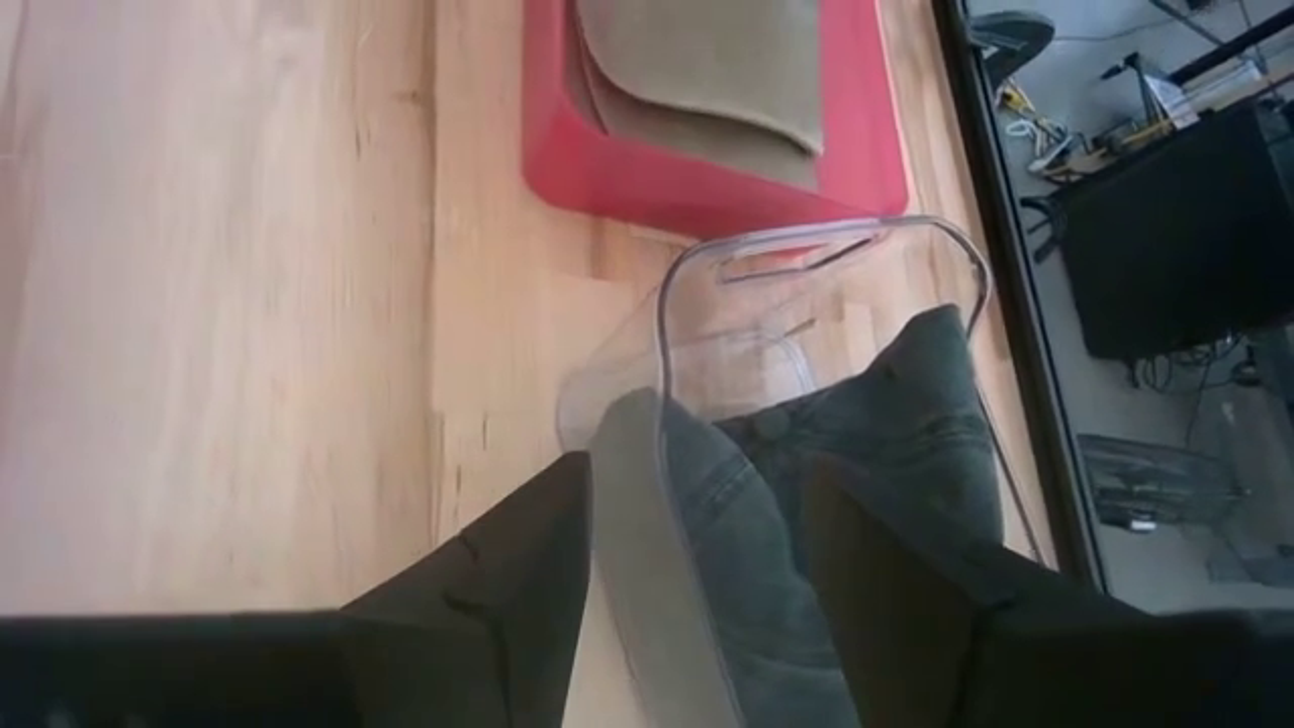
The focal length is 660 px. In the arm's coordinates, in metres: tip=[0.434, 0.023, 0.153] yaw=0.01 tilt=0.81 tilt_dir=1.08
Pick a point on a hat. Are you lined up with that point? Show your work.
Hat: pixel (910, 435)
Spot straight below the gripper: (475, 541)
Offset right in the image ≈ 0.150 m
Offset up in the image ≈ 0.041 m
Image right, in the arm's axes = (cos(yaw), sin(yaw)) = (cos(0.01), sin(0.01)) = (1.000, 0.010)
Image up, in the arm's axes = (-sin(yaw), cos(yaw)) = (-0.010, 1.000)
Move = offset right * image right + offset up * image up = 0.150 * (1.000, 0.010) + 0.041 * (-0.010, 1.000) = (0.150, 0.043) m
Target = tip + move = (0.434, 0.023) + (0.150, 0.043) = (0.584, 0.066) m
Distance to move = sqrt(0.150^2 + 0.043^2) = 0.156 m
Lined up (within 0.02 m)? 0.156 >= 0.02, so no
